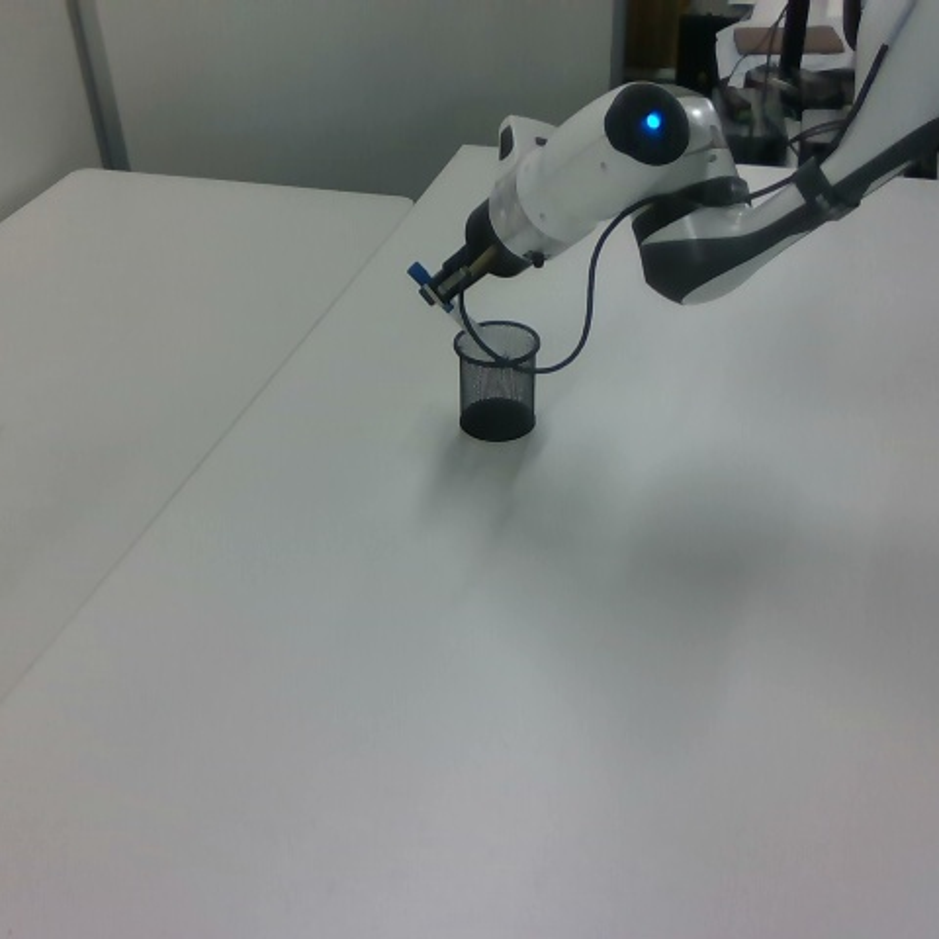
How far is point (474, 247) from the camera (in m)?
1.10
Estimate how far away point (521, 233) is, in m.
1.03
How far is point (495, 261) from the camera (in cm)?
109.1
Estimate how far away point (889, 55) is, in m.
0.88
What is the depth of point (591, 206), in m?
0.97
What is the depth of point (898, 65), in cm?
87.3
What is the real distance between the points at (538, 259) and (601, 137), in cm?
15.0
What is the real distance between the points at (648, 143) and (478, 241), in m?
0.21
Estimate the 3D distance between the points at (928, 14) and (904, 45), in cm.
2.5
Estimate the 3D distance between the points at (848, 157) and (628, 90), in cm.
17.5
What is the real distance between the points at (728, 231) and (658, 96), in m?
0.13
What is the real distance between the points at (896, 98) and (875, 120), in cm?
2.1
